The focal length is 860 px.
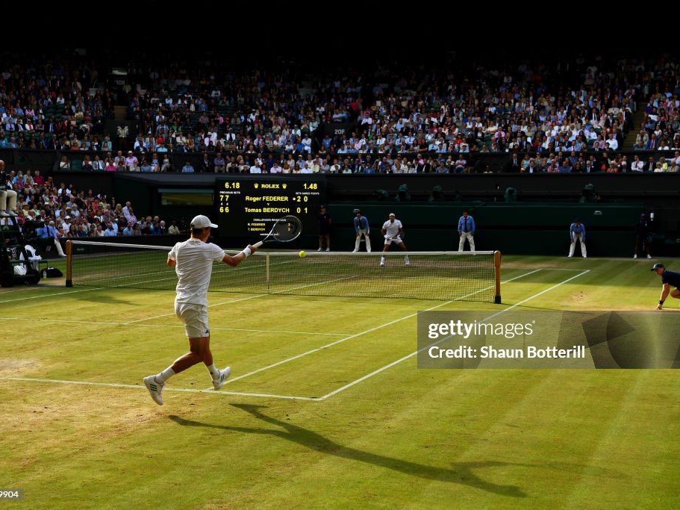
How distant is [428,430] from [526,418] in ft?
4.49

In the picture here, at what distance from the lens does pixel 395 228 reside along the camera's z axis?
107ft

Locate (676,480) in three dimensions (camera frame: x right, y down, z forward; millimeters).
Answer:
(3185, 2133, 8100)

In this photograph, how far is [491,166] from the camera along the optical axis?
40509 millimetres

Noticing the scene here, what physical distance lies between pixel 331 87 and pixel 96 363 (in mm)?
41214

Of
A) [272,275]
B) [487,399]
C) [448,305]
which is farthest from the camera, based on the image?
[272,275]

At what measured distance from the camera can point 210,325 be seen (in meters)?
18.1

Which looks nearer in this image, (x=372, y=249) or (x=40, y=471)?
(x=40, y=471)

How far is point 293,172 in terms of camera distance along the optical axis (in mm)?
43820

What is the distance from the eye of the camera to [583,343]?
15.7 m

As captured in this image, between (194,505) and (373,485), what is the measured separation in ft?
5.47

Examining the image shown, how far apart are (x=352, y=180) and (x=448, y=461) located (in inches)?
1324

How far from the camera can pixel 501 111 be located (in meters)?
45.8

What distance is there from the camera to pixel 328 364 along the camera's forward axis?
45.4ft

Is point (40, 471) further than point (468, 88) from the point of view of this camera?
No

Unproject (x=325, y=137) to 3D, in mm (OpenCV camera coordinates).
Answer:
(-800, -6657, 48378)

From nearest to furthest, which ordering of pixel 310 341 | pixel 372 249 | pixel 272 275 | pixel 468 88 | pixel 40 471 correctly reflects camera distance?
pixel 40 471 < pixel 310 341 < pixel 272 275 < pixel 372 249 < pixel 468 88

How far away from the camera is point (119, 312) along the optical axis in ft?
65.3

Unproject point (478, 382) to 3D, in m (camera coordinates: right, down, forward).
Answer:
(2.00, 1.85, 12.43)

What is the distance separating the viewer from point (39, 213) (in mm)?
36477

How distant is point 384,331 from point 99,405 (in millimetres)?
7357

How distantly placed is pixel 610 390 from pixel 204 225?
6031mm

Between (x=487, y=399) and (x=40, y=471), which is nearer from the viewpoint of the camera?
(x=40, y=471)
